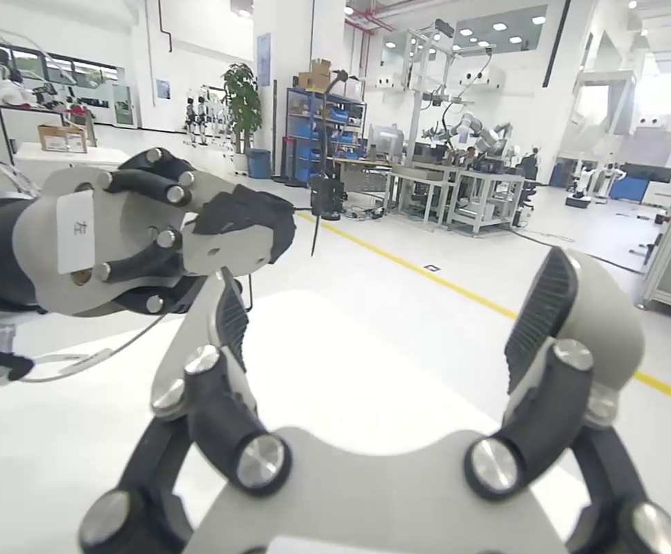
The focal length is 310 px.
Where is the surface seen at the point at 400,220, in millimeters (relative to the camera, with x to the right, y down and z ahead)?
(931, -803, 4145)

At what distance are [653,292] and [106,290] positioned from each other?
331.8 centimetres

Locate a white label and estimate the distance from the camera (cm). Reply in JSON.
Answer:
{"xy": [73, 229], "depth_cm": 16.1}

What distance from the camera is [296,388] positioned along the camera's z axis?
485 millimetres

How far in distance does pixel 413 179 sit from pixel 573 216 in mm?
3385

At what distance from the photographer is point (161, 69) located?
597.6 centimetres

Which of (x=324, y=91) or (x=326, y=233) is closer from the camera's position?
(x=326, y=233)

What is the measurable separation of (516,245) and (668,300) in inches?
63.11

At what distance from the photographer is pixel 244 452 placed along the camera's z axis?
65 mm

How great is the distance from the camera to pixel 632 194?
15.978 ft

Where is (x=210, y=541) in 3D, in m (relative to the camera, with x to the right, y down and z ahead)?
(-0.019, 0.041, 0.057)

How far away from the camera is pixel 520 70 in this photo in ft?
16.793

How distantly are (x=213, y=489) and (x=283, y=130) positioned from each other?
5.241 metres

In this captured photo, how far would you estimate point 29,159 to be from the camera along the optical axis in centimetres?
211.0

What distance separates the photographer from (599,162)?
5.034m

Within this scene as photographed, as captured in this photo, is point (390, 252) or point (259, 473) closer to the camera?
point (259, 473)

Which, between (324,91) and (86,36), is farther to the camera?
(86,36)

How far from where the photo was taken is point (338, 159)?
3.962 m
